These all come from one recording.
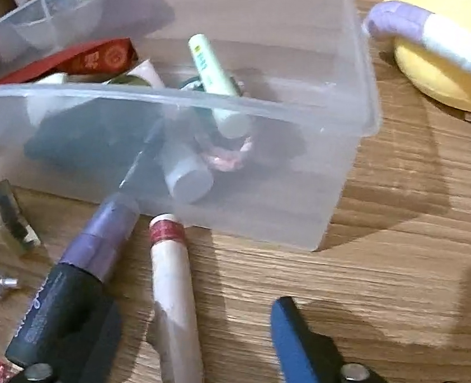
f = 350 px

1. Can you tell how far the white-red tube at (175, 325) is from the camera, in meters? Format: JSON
{"answer_m": 0.116}
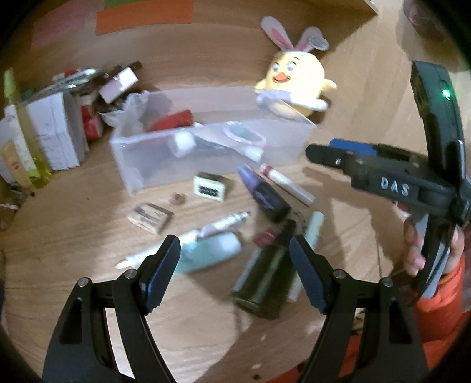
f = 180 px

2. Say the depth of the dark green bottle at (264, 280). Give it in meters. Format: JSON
{"answer_m": 0.116}
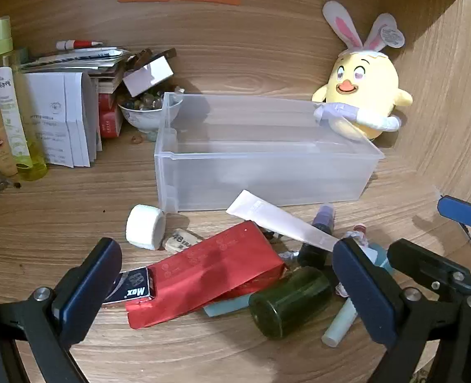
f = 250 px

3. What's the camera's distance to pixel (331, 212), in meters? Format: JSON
{"answer_m": 0.274}
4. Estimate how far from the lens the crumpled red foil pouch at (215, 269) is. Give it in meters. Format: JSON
{"answer_m": 0.189}
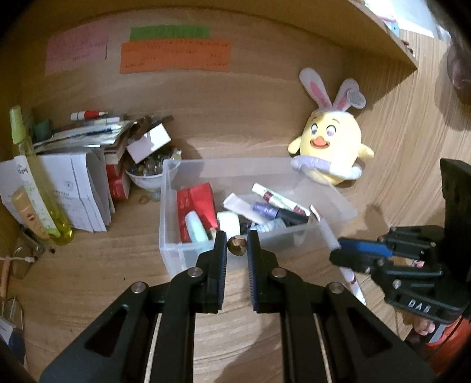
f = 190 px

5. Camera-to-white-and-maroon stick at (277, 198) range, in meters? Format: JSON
{"answer_m": 0.287}
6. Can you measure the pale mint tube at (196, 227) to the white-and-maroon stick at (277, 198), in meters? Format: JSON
{"answer_m": 0.136}
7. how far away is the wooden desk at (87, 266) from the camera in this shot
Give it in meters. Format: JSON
{"answer_m": 0.182}
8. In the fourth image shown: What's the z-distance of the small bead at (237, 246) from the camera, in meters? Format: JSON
{"answer_m": 0.125}
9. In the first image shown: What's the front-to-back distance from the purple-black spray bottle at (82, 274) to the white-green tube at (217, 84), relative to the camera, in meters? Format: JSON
{"answer_m": 0.060}
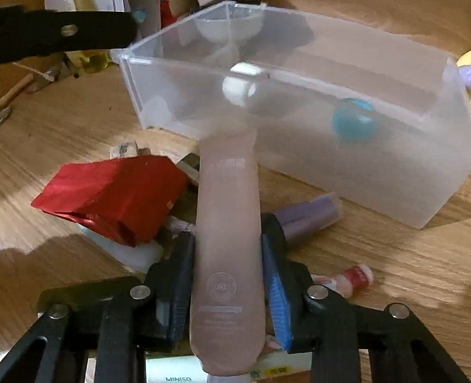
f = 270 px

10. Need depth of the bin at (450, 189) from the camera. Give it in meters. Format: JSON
{"answer_m": 0.121}
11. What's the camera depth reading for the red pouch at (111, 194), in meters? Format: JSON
{"answer_m": 0.146}
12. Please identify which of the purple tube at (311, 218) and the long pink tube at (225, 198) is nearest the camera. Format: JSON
{"answer": "long pink tube"}
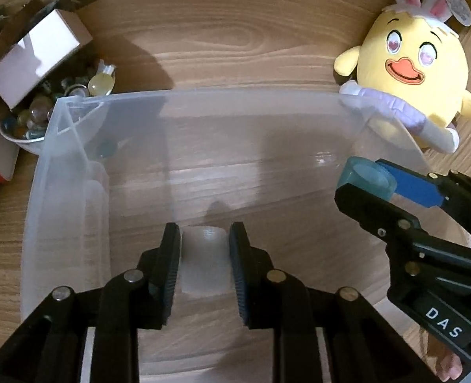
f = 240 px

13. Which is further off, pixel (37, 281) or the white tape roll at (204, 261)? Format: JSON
{"answer": "white tape roll at (204, 261)"}
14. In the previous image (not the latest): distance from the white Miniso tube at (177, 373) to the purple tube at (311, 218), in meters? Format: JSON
{"answer_m": 0.109}
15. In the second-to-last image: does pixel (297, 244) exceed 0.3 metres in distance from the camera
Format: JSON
{"answer": false}
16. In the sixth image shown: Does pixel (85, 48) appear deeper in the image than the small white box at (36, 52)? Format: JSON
{"answer": true}
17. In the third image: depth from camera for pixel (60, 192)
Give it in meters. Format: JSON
{"answer_m": 0.262}
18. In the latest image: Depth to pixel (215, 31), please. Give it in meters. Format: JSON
{"answer_m": 0.204}
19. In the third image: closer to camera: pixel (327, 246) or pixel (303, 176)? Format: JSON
{"answer": "pixel (327, 246)"}
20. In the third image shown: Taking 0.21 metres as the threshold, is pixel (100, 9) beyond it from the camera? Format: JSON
{"answer": true}
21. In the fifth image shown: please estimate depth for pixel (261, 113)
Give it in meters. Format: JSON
{"answer_m": 0.161}
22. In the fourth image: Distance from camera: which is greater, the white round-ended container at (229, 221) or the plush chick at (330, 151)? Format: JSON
{"answer": "plush chick"}
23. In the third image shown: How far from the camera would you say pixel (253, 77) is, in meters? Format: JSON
{"answer_m": 0.452}
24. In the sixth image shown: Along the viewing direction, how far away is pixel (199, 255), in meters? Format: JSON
{"answer_m": 0.112}
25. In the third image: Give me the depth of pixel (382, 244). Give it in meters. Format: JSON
{"answer_m": 0.260}
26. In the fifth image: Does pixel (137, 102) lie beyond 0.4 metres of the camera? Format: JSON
{"answer": false}
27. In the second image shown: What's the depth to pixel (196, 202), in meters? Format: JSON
{"answer_m": 0.205}
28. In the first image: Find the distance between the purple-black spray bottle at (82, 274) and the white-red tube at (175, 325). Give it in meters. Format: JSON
{"answer_m": 0.040}
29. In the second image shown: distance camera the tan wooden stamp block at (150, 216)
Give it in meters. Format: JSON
{"answer_m": 0.170}
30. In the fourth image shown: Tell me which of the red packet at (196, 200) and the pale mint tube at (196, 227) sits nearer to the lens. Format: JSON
{"answer": "pale mint tube"}
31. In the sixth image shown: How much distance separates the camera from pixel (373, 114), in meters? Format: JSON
{"answer_m": 0.196}
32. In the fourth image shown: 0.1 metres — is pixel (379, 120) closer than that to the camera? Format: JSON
{"answer": false}
